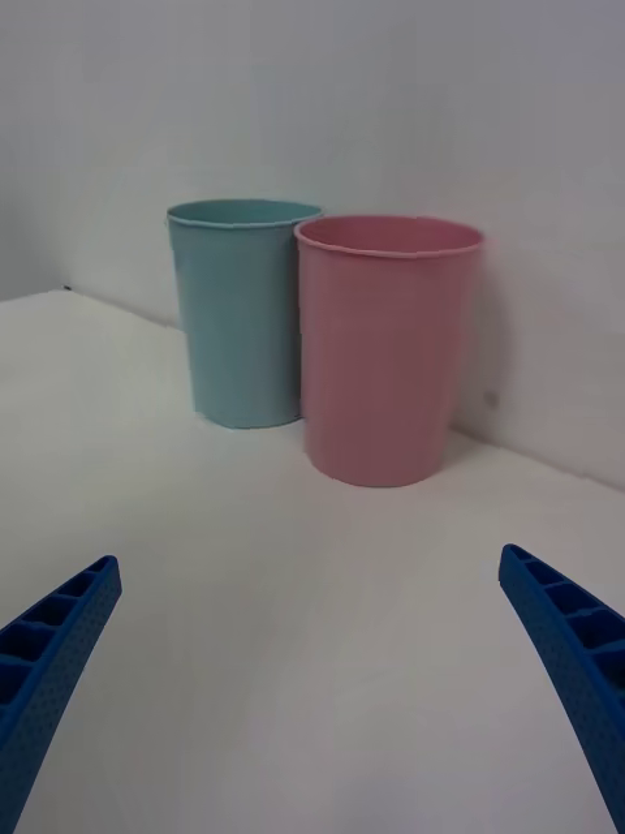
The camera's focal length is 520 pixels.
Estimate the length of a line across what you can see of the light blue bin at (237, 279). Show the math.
Physical size ≈ 26.5 cm
Edges: (243, 200), (243, 428)
Size in the image = 428 - 200 = 228 px
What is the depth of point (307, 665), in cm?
33.4
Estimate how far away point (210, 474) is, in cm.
51.0
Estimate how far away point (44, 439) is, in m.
0.56
